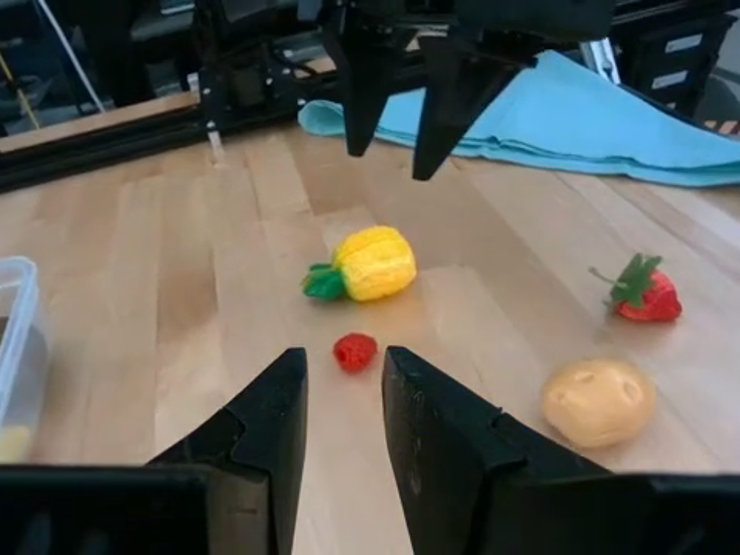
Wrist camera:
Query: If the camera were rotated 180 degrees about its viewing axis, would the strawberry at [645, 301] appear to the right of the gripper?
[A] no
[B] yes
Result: A
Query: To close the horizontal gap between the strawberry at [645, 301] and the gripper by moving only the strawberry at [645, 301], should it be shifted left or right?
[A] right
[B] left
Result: B
